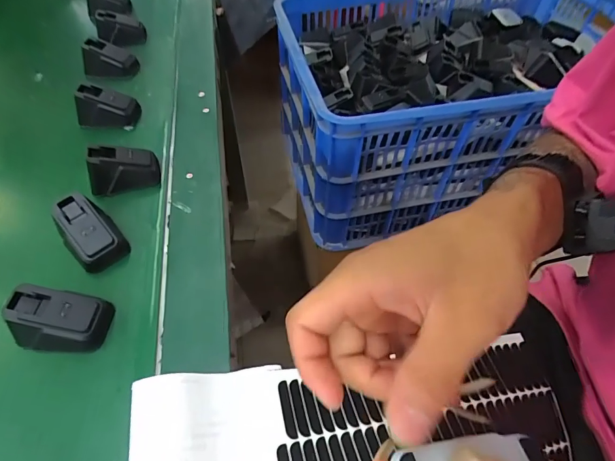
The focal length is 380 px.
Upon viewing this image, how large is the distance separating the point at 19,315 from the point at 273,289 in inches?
29.24

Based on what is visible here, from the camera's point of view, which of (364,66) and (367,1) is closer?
(364,66)

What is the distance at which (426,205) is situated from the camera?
2.268 ft

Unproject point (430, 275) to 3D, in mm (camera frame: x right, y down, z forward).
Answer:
(55, 20, 176)

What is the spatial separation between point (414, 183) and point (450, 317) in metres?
0.50

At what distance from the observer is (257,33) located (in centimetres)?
82.2

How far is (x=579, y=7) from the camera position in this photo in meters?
0.74

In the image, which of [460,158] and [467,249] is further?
[460,158]

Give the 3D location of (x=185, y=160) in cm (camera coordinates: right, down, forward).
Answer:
(-13.1, -7.5, 40.4)

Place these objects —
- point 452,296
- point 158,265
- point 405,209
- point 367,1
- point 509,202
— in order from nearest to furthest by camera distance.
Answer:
1. point 452,296
2. point 509,202
3. point 158,265
4. point 405,209
5. point 367,1

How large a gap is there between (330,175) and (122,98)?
11.92 inches

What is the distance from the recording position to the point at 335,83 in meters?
0.64

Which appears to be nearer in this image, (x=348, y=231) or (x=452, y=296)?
(x=452, y=296)

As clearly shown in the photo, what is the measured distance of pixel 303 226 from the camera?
97.1 centimetres

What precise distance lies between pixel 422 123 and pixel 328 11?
40.8cm

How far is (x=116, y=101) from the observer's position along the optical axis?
1.438ft

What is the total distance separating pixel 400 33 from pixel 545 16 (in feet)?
1.11

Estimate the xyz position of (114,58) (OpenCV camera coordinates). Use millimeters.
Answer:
(-261, -232, 503)

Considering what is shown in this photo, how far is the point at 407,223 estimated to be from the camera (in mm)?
732

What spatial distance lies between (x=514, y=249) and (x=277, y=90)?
1312 mm

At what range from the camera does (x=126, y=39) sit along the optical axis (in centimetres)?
55.9

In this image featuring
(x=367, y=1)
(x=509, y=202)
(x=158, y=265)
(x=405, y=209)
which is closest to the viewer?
(x=509, y=202)

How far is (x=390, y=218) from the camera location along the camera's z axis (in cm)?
70.5
